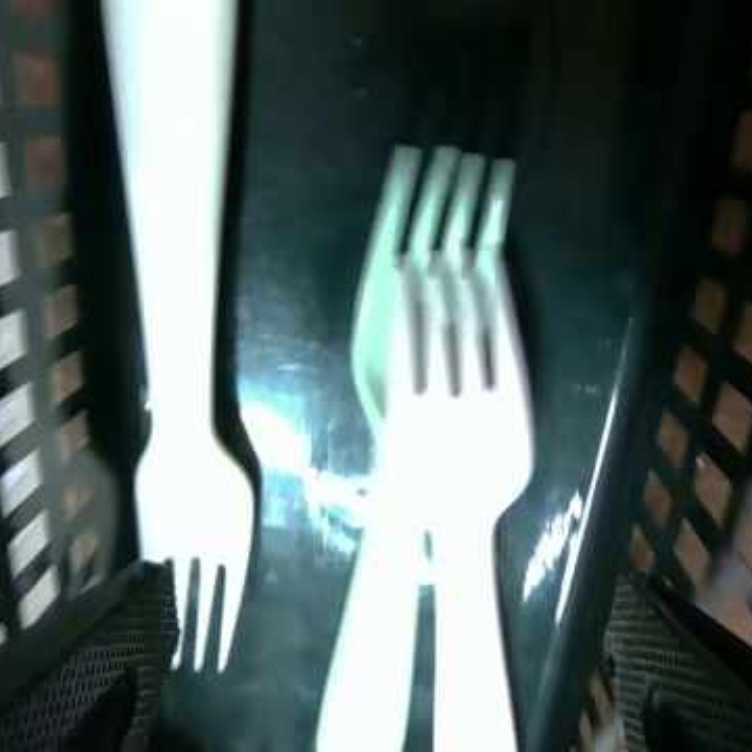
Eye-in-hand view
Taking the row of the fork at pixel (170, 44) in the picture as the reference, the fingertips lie below it.
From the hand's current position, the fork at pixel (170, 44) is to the left.
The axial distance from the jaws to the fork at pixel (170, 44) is 0.056 metres.
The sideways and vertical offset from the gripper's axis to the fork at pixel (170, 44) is 0.038 metres to the left and 0.074 metres up.
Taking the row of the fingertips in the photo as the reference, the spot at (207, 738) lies below it.
